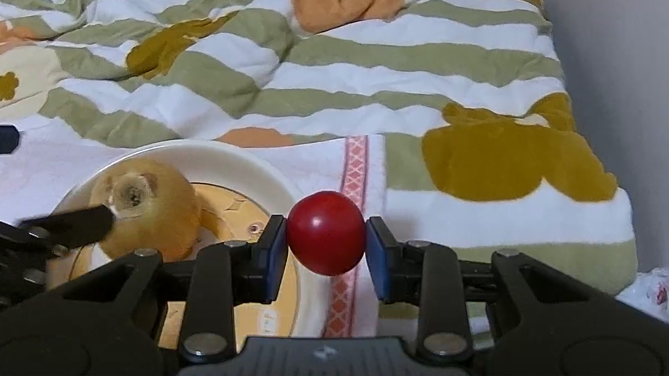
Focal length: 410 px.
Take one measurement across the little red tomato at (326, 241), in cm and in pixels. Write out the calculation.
Physical size ~ 3.0 cm
Edges: (326, 191), (326, 275)
Apparent size = 275 - 191 = 84 px
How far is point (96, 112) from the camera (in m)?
0.634
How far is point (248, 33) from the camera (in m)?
0.666
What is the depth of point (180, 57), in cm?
61.2
